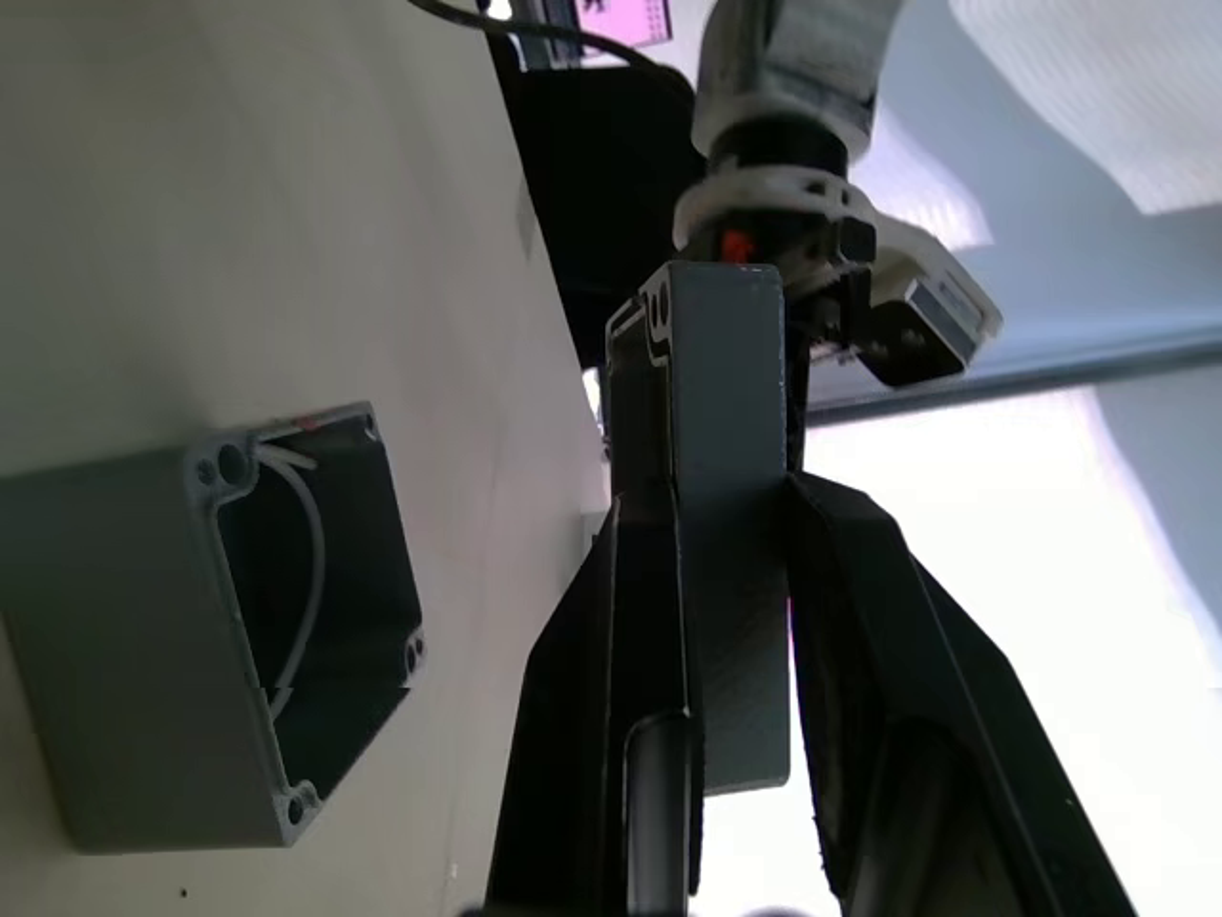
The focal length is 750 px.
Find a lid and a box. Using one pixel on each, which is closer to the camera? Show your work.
Lid: pixel (732, 516), depth ≈ 9.9 cm
Box: pixel (239, 629), depth ≈ 12.8 cm
Depths: 9.9 < 12.8
Closer to the camera: lid
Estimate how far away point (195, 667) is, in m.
0.13
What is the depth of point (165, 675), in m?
0.13
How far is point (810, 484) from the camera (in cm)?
9.4
